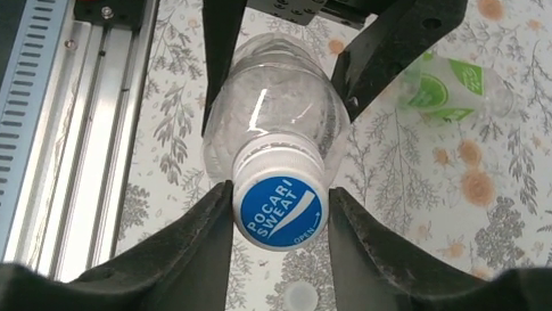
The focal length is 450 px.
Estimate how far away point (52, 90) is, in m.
0.447
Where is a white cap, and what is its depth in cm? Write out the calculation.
Position in the image: (279, 185)
Endpoints: (279, 133), (279, 250)
Apparent span = 250 - 133 = 117 px
Physical span ≈ 3.8 cm
Distance from the camera = focal length · physical span / apparent span = 450 · 3.8 / 117 = 14.6 cm
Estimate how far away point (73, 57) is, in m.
0.463
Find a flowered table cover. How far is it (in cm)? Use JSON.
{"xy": [540, 188], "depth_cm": 52.6}
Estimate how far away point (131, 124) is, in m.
0.452
